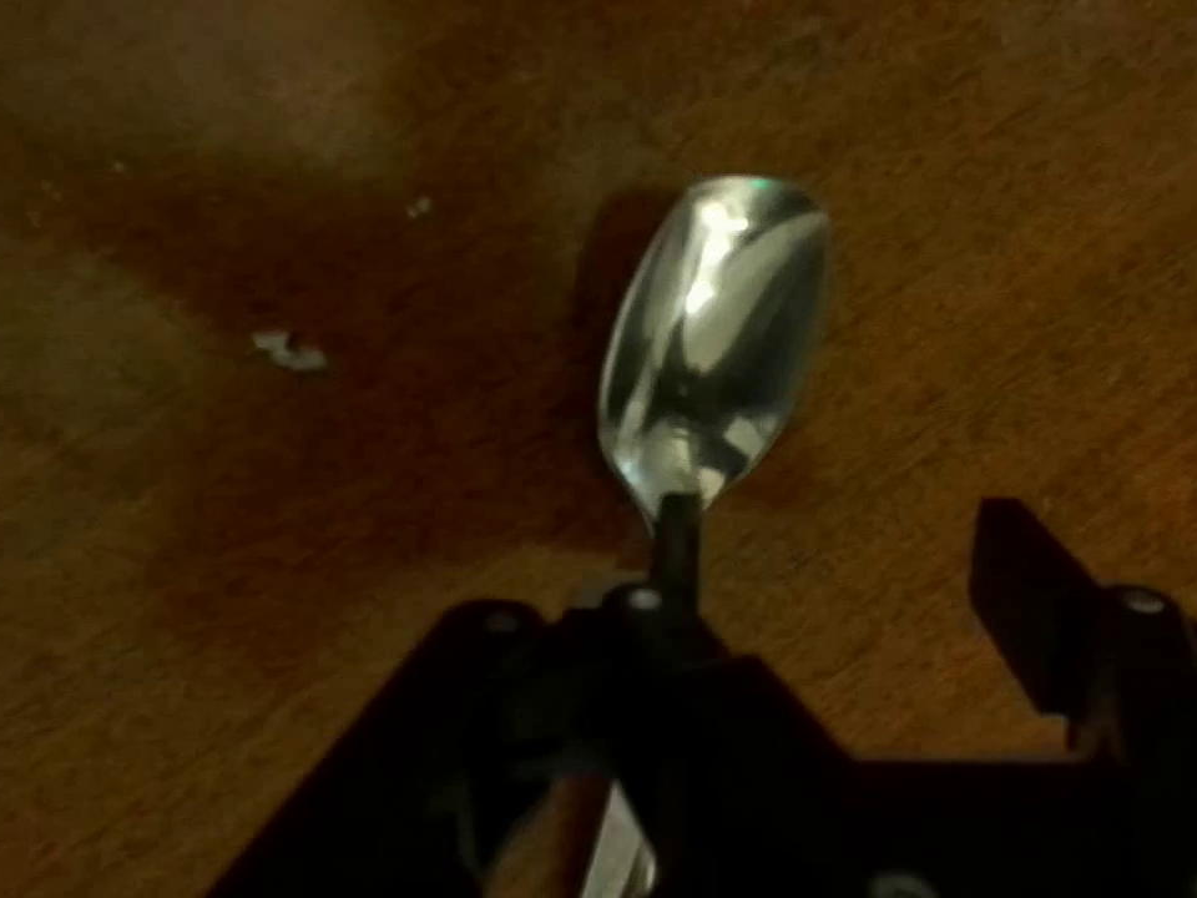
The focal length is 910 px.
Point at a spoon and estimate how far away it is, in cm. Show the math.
Pixel: (726, 324)
Opposite edges: (650, 531), (764, 178)
Span in pixels = √((764 − 650)² + (531 − 178)²) = 371 px
Real span ≈ 6.9 cm
Distance from the camera = focal length × real span / span in pixels = 910 × 6.9 / 371 = 16.9 cm
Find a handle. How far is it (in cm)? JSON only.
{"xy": [615, 856], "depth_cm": 18.9}
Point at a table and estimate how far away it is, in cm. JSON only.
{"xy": [1049, 313], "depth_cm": 20.5}
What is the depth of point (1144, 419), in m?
0.224
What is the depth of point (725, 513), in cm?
18.5
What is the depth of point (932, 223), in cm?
18.9
